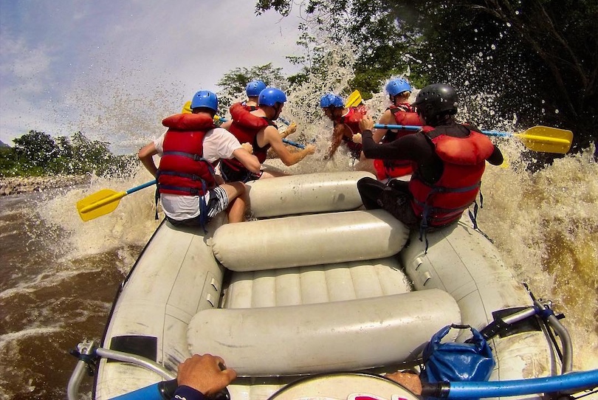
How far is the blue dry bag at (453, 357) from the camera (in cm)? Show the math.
Opposite edges: (422, 357), (493, 357)
True span ≈ 29.6 cm
Apparent span = 493 - 422 = 71 px
Focal length ≈ 390 px
Depth = focal length × true span / apparent span = 390 × 29.6 / 71 = 162.6 cm
